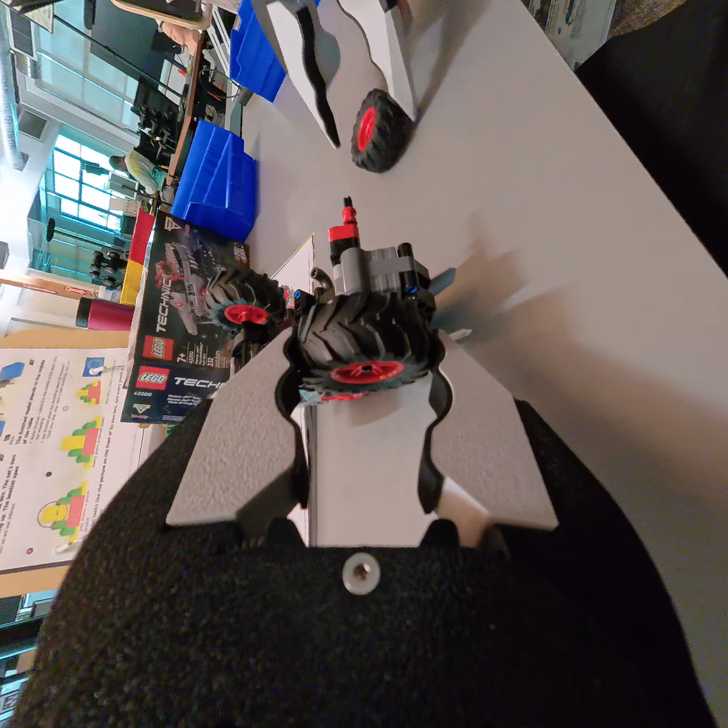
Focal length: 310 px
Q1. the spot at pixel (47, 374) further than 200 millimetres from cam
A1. yes

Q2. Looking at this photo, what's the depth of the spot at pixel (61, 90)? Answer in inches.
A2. 187

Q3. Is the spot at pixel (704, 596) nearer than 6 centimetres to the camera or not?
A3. no

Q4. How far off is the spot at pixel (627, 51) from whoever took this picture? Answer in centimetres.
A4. 21

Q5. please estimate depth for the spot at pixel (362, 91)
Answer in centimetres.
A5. 33

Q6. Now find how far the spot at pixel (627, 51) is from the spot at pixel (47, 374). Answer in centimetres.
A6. 71

